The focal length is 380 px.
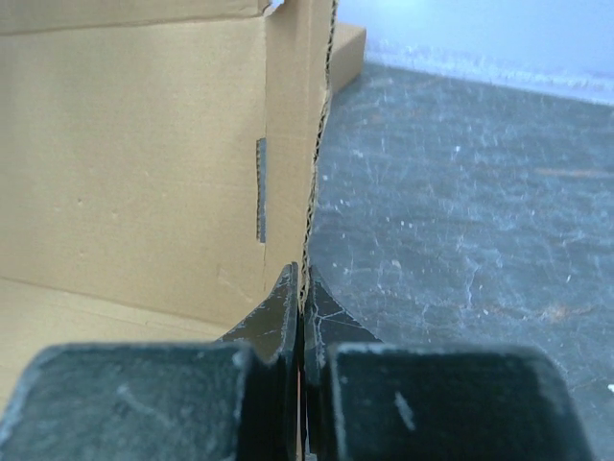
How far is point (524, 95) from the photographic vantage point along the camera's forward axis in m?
0.47

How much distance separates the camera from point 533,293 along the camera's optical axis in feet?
0.94

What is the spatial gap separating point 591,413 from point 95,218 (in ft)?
1.11

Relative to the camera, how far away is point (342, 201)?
0.36 metres

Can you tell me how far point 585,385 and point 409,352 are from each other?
283mm

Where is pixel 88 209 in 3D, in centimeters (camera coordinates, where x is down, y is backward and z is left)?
(-1.4, -24.3, 14.3)

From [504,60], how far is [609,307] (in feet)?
1.15

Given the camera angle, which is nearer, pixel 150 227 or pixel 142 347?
pixel 142 347

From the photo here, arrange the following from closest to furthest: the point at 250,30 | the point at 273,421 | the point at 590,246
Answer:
the point at 273,421 → the point at 250,30 → the point at 590,246

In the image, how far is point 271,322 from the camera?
8.9 centimetres

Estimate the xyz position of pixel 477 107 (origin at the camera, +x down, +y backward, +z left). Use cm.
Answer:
(-15.4, -46.0, -21.1)

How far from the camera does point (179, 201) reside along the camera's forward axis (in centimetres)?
22.5

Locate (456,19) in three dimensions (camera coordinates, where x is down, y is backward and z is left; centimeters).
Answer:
(-27.0, -47.2, -19.0)

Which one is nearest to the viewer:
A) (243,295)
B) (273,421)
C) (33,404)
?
(33,404)

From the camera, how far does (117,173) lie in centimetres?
23.0

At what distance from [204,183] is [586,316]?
0.28m

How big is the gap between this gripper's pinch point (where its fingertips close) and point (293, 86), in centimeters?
8.8

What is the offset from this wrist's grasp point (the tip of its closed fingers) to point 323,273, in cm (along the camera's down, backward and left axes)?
(1.7, -15.7, -1.6)

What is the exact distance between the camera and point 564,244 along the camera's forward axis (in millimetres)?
316

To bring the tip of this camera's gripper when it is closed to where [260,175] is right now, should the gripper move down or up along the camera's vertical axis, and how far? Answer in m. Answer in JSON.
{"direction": "up", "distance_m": 0.048}

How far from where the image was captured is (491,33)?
468mm

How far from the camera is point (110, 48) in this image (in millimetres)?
208

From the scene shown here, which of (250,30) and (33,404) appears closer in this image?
(33,404)

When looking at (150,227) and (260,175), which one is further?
(150,227)

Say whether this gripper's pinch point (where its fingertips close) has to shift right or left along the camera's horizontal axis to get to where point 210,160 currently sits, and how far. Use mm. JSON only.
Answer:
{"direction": "left", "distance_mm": 53}

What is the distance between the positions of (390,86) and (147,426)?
528 mm

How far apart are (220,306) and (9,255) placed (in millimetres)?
170
